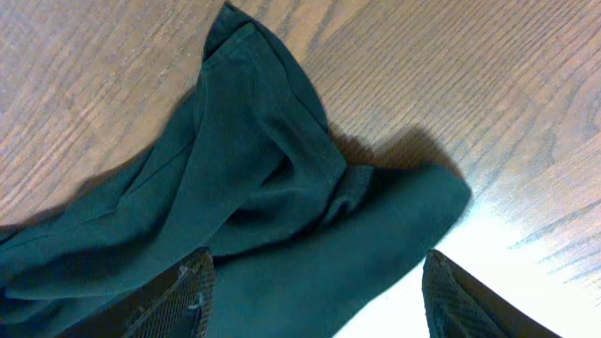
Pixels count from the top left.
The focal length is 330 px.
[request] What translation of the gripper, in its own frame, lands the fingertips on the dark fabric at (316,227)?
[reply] left by 0.3 centimetres; down by 8.3 centimetres; forward by 13.3 centimetres
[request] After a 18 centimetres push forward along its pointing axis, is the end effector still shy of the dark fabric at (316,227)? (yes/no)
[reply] no
